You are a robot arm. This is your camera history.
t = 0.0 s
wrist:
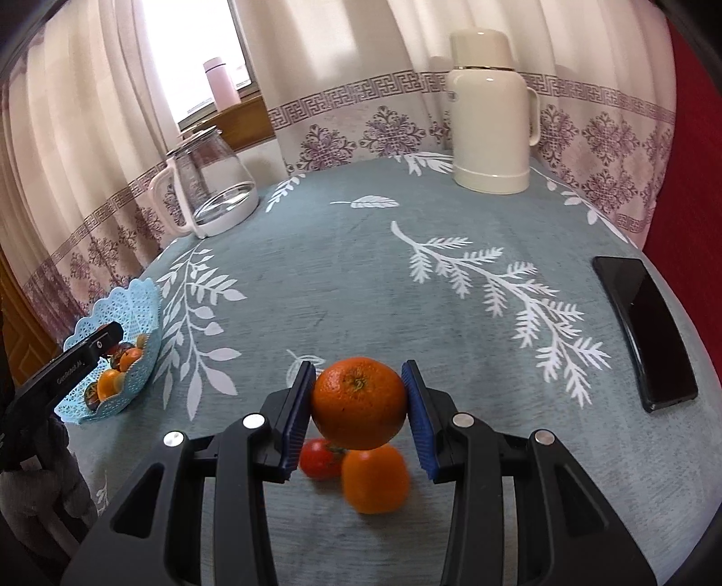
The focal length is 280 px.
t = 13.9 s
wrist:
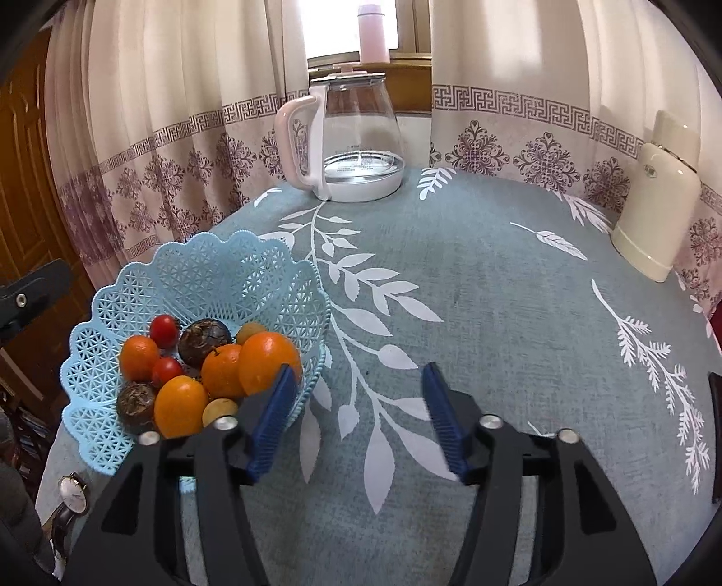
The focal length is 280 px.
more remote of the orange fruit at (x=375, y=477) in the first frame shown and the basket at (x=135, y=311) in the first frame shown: The basket.
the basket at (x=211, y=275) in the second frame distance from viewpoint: 8.9 inches.
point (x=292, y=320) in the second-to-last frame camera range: 9.8 inches.
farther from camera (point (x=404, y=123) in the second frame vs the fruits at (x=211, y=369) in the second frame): Point (x=404, y=123) in the second frame.
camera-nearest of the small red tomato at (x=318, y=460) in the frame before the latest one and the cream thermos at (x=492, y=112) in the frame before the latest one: The small red tomato.
